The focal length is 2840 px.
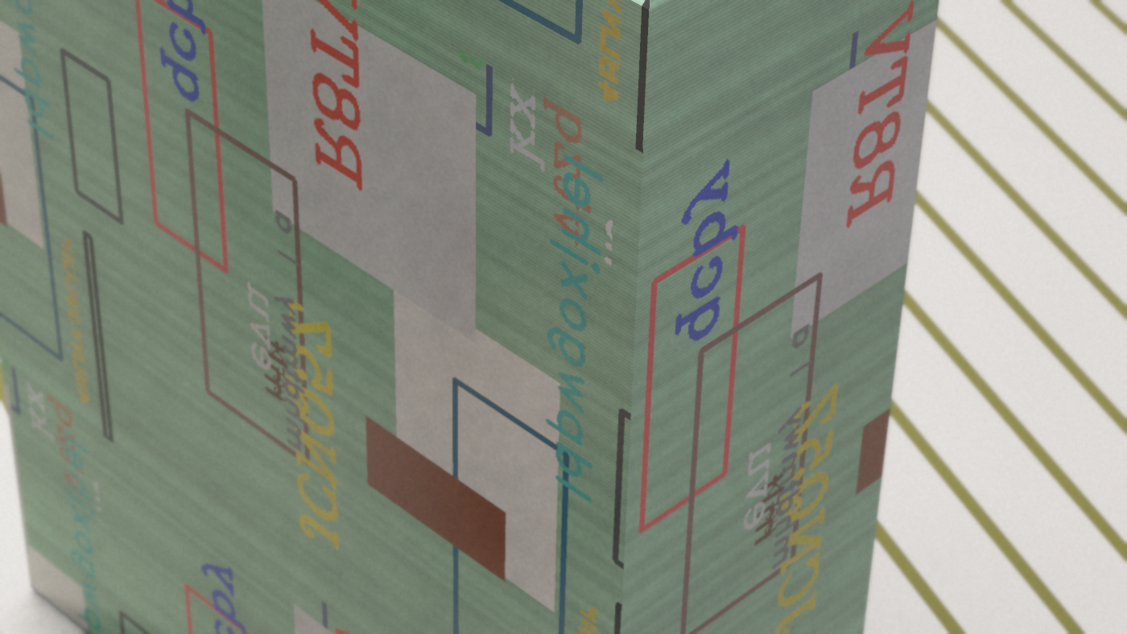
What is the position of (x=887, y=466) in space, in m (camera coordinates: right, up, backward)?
(0.067, -0.031, -0.582)

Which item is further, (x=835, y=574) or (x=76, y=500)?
(x=76, y=500)

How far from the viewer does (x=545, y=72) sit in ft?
1.182

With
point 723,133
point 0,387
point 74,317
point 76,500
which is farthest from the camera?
point 0,387

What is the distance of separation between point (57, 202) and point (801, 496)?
136 mm

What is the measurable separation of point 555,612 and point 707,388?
0.046 meters

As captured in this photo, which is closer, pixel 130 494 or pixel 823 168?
pixel 823 168

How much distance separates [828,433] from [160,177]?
111mm

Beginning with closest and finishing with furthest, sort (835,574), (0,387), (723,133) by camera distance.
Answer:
(723,133) → (835,574) → (0,387)

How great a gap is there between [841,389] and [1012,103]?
286mm

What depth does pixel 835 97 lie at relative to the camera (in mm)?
380

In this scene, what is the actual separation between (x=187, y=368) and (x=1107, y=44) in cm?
32.6

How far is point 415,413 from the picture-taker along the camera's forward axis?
419 millimetres

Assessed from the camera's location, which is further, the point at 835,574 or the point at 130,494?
the point at 130,494

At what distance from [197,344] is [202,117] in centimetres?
4.7

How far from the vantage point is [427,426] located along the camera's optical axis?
41.8 cm

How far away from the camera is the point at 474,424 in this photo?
408 millimetres

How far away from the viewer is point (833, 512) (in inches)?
17.14

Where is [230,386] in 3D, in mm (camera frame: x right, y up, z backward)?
(-53, -11, -456)

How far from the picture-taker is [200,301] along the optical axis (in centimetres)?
45.1

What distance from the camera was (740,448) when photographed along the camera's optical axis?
405 mm

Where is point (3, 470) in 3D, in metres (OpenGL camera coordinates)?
(-0.114, -0.031, -0.576)

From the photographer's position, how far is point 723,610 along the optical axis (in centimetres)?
42.4
